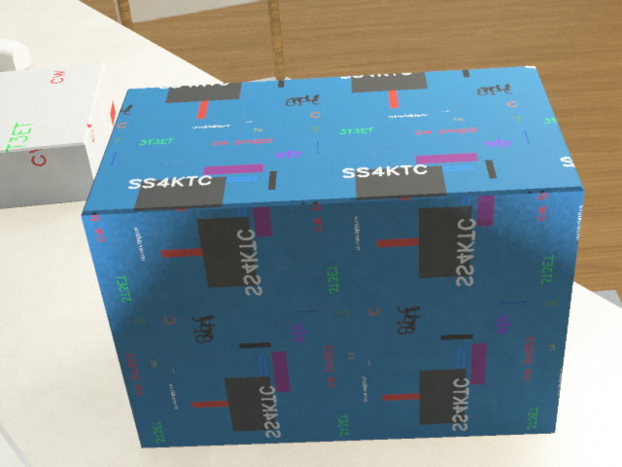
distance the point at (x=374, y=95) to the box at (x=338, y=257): 0.05 meters
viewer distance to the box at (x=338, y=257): 0.23 meters
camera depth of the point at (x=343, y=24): 3.96 meters
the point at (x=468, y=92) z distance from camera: 0.26 meters
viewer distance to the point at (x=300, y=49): 3.79 meters
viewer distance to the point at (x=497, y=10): 3.97 meters
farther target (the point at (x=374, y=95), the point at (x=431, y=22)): the point at (x=431, y=22)
